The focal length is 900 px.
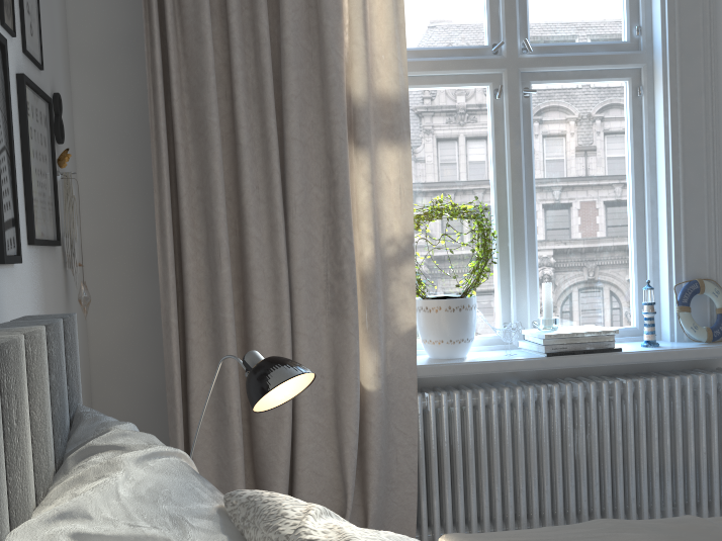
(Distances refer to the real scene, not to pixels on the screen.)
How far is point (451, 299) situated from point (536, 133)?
74 centimetres

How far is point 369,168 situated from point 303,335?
1.86ft

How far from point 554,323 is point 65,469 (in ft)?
6.68

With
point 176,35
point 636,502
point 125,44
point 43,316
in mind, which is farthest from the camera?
point 636,502

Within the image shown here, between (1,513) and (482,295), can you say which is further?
(482,295)

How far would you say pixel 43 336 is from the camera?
147cm

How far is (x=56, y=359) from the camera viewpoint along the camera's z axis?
1567mm

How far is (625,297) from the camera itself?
341 centimetres

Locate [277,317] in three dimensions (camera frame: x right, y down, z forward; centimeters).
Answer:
(-26, 15, 282)

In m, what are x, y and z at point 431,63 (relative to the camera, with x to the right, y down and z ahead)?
(0.25, -0.73, 3.23)

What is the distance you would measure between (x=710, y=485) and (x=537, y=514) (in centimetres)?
65

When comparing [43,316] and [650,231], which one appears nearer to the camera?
[43,316]

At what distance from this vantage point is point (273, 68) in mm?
2895

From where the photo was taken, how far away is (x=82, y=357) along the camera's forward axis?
2855mm

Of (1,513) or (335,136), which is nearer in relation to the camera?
(1,513)

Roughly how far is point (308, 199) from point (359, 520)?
41.4 inches

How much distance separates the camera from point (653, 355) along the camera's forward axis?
3.10m

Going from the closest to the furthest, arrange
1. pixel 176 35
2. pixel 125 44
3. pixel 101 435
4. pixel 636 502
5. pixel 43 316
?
1. pixel 101 435
2. pixel 43 316
3. pixel 176 35
4. pixel 125 44
5. pixel 636 502

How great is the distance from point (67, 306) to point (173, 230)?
42 centimetres

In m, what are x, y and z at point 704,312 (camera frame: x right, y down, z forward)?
(1.23, 0.15, 3.30)

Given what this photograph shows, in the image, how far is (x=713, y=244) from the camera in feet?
10.8

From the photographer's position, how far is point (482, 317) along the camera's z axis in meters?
3.33

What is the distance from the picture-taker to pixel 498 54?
3.29 metres
